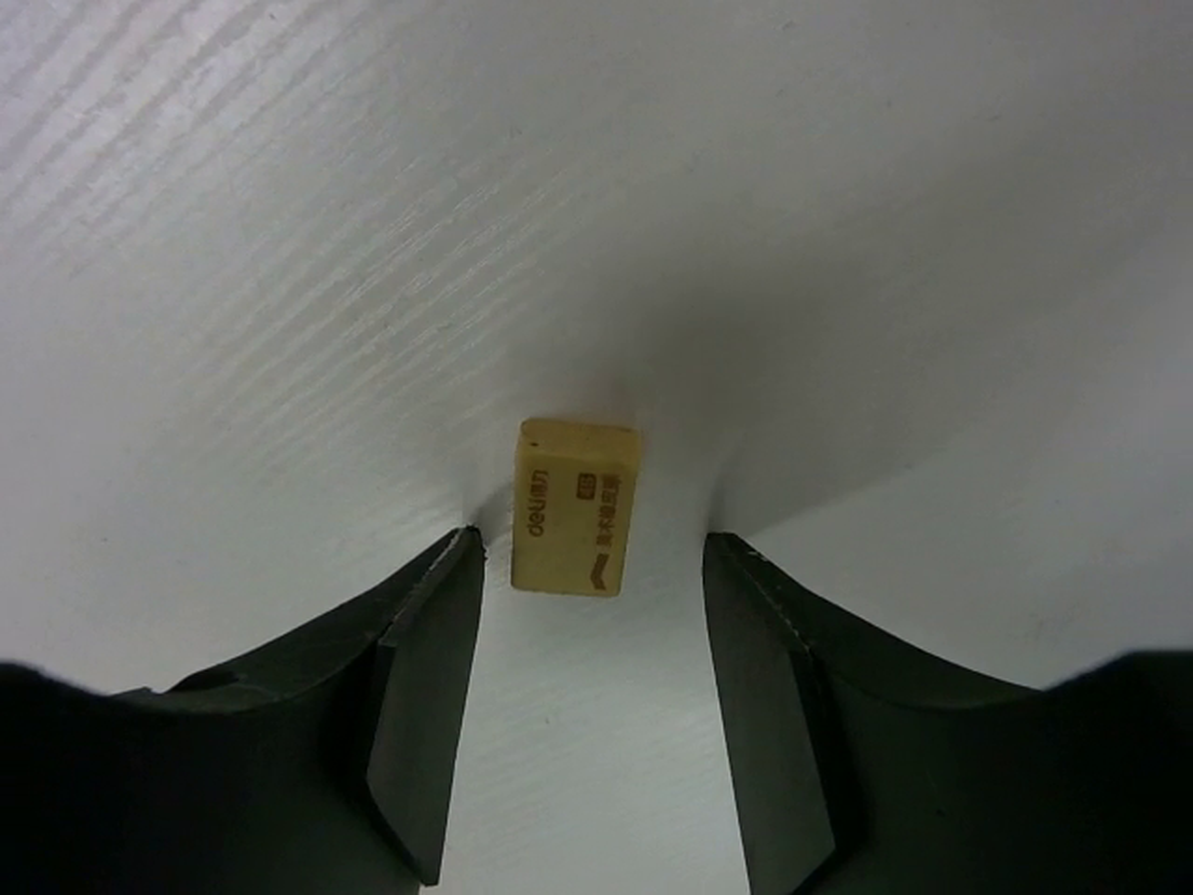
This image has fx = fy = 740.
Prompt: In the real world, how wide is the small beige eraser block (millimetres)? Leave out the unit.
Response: 21

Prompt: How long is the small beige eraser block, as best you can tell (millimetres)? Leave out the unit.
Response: 33

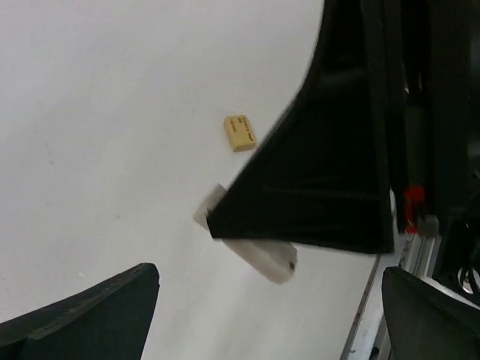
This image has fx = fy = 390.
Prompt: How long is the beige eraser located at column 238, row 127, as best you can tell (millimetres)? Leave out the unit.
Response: 34

